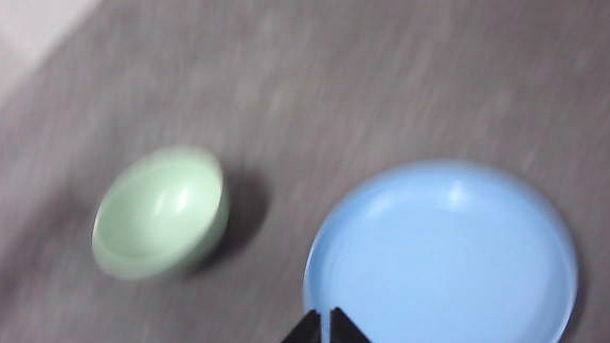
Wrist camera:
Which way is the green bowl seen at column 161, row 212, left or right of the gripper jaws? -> left
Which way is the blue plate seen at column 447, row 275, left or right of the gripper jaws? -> right
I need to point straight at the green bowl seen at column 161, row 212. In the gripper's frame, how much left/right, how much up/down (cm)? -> left by 17.1, down by 11.3
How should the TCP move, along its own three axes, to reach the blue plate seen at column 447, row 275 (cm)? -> right by 9.9, down by 11.6, forward by 23.4
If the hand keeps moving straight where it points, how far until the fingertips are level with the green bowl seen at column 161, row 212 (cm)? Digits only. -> 36.7
